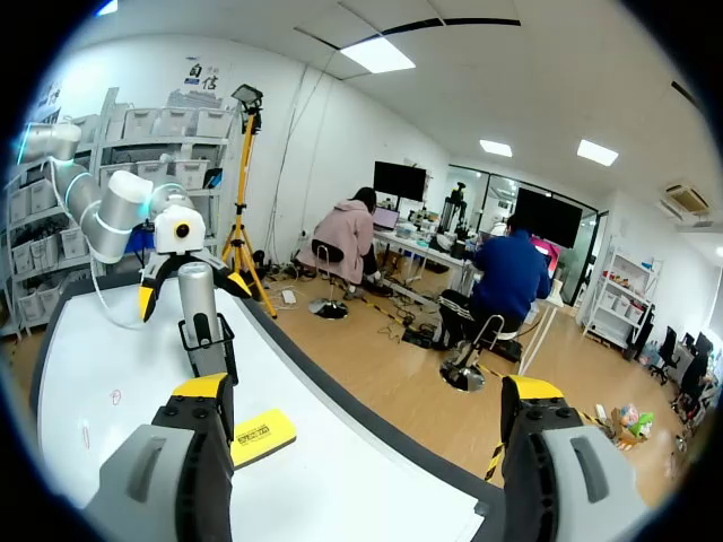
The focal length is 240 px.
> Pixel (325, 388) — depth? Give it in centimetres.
About 36.6 centimetres from the camera.
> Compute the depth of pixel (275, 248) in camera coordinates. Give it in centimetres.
Around 282.7 centimetres.
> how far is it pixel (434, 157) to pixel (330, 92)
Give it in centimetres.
Best guess: 306.4 centimetres.
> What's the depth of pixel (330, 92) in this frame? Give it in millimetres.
Close to 2438 millimetres.
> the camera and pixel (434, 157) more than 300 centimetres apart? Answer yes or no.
yes
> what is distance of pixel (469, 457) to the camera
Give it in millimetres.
Maybe 909 millimetres.
